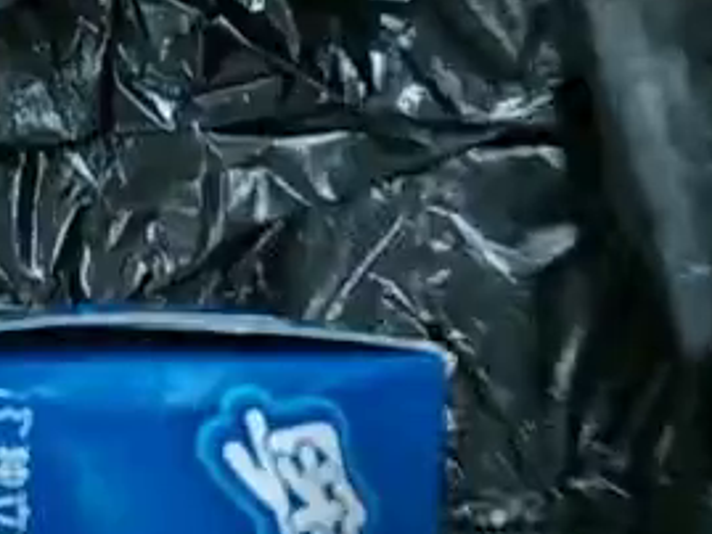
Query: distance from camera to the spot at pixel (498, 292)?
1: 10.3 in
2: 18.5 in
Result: 1: 10.3 in
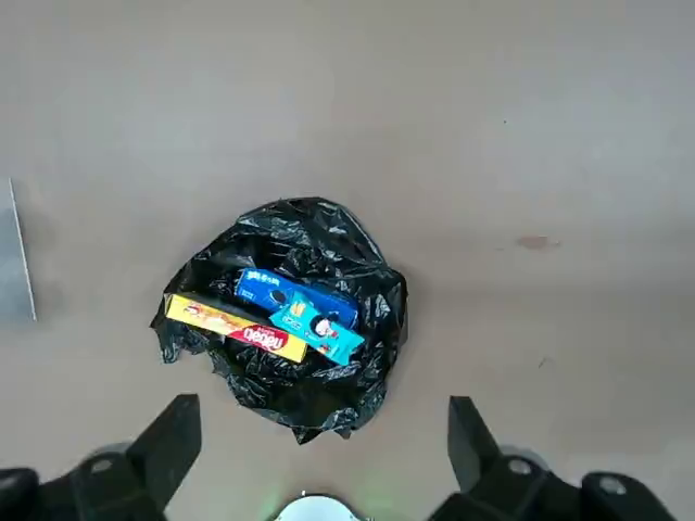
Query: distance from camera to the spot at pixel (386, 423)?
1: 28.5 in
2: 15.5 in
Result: 1: 28.5 in
